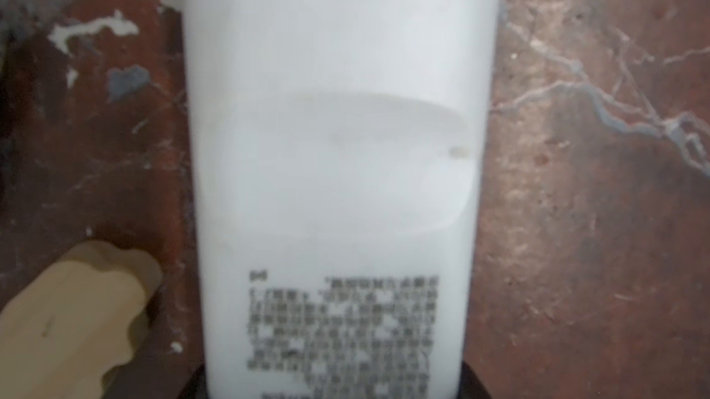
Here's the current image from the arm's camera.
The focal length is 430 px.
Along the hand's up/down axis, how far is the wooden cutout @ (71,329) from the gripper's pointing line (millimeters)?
19 mm up.
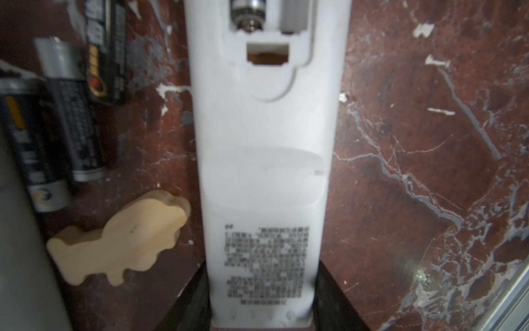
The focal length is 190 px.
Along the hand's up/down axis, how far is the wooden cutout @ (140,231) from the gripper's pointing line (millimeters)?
31 mm up.
